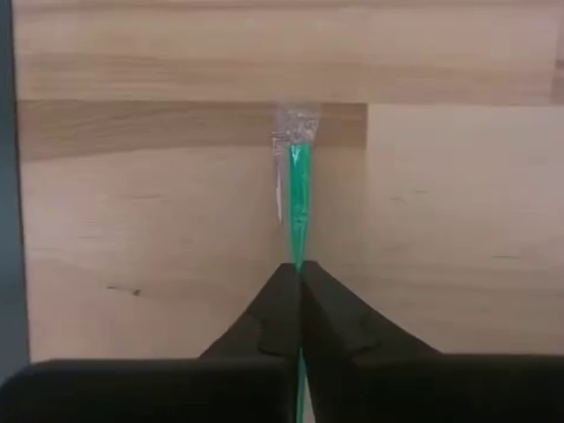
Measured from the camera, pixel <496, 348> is 117 millimeters away.
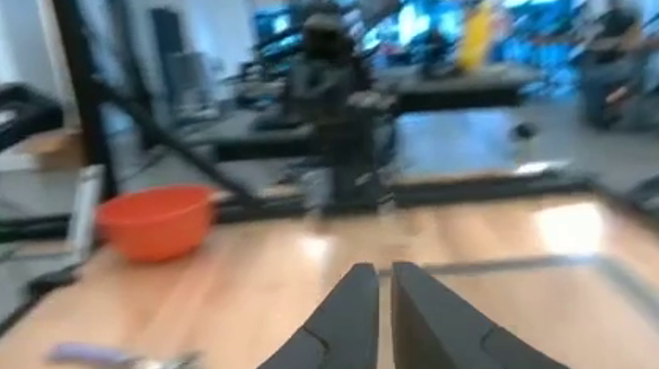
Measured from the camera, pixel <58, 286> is 616 millimeters away.
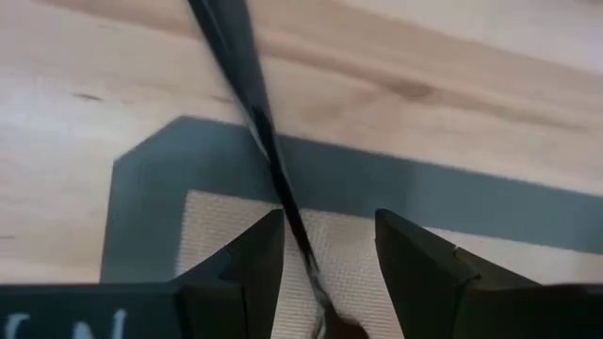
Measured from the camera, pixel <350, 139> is 113 millimeters away.
